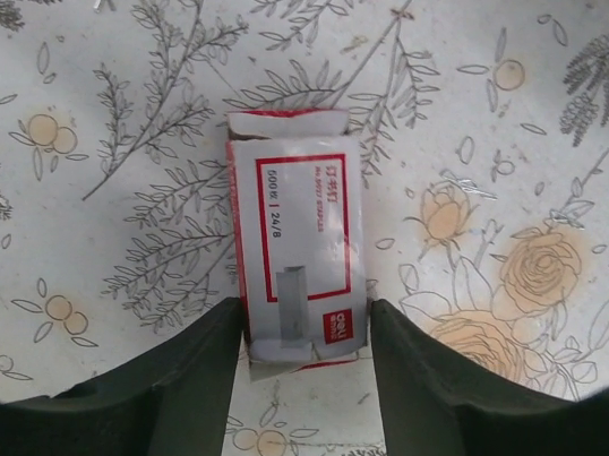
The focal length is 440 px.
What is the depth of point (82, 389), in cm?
7.5
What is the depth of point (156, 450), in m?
0.070
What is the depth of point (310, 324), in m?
0.133
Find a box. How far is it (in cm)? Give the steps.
Pixel: (296, 185)
Opposite edges: (291, 112), (304, 364)
Size in the image = √((304 - 291)² + (364 - 112)²) = 252 px
Physical size ≈ 7.5 cm
Depth = focal length · physical size / size in the image = 440 · 7.5 / 252 = 13.1 cm
